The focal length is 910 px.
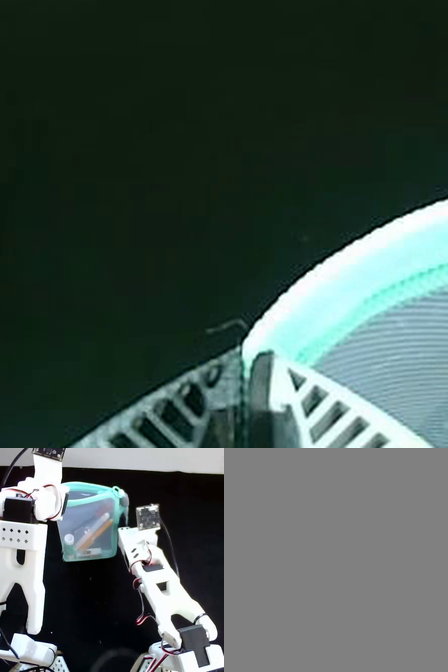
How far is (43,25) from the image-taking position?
0.275 meters

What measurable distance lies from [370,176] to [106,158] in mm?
76

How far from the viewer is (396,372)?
0.163 m

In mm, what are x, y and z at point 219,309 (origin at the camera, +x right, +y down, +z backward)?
(-1, 24, -259)

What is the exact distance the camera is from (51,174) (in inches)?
10.68

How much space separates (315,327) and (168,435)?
0.132 ft

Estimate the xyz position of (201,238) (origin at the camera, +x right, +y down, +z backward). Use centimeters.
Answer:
(-0.6, 0.4, -26.1)

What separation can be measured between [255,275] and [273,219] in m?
0.017

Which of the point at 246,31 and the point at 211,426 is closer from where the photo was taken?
the point at 211,426

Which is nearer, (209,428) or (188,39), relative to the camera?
(209,428)

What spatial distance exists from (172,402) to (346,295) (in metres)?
0.038

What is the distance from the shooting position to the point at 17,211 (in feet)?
0.893

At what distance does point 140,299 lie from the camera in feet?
0.864

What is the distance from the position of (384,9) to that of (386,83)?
0.021 m

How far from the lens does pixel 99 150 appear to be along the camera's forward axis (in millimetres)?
269

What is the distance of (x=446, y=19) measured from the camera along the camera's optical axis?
0.829ft

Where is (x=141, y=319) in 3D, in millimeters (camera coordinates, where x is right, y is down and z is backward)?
(-23, 27, -263)

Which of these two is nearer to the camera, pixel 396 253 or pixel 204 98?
pixel 396 253

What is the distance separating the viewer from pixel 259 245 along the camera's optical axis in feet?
0.847

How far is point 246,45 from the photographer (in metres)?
0.263

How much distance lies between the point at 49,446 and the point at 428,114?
0.142m
